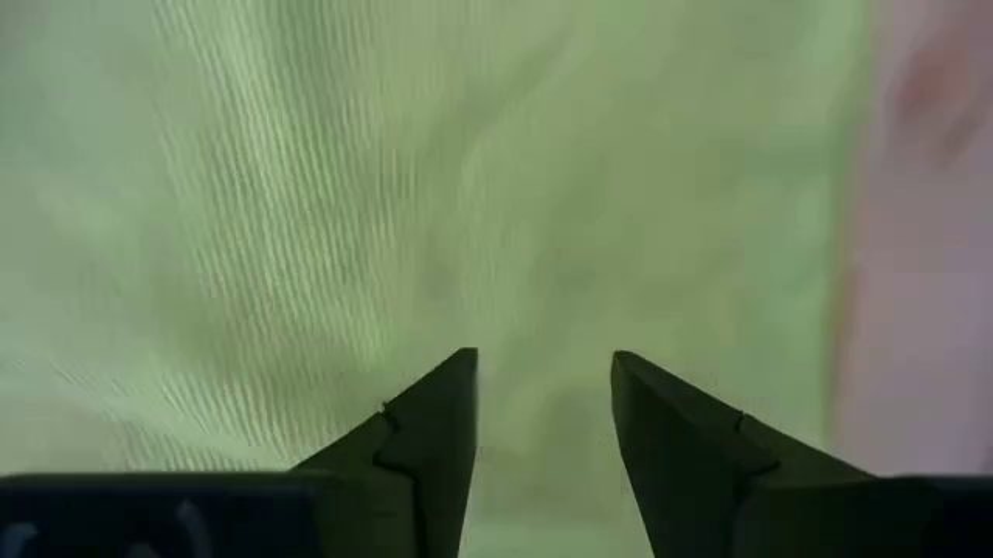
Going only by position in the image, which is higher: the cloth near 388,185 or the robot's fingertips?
the cloth near 388,185

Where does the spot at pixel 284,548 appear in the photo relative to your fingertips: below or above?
below

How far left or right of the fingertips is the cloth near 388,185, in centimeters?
left 3.6 cm

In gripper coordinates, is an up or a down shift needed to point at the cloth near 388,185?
up

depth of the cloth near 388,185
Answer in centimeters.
11.5 cm

